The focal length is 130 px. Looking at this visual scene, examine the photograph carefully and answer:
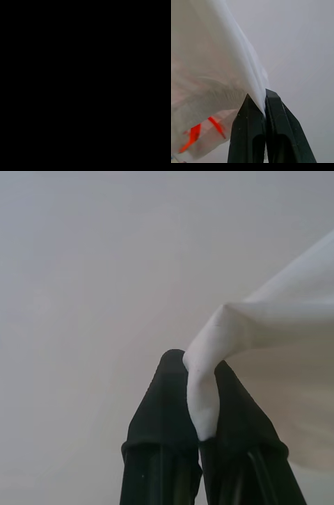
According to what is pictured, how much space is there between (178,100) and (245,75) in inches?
3.53

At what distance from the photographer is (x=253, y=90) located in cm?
7.2

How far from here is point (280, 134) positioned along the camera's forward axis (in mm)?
62

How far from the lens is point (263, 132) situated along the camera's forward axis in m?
0.063

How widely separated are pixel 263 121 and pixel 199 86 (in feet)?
0.262

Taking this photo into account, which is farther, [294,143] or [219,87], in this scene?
[219,87]

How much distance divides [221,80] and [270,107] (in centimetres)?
5.6

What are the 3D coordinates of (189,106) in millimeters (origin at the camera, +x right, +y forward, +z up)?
(-62, 130, -25)

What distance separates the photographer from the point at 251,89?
0.072 meters

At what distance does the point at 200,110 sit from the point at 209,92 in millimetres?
23

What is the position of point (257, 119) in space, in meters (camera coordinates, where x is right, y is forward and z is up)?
(0.002, 0.064, -0.018)

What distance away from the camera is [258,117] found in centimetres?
6.5

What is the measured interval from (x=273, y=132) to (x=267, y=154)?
0.083 feet

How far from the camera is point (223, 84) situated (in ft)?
0.369

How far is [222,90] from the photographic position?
0.116 meters

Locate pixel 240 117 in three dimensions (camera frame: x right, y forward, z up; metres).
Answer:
(-0.006, 0.064, -0.017)

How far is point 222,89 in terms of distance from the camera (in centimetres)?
11.5

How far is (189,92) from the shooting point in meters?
0.127
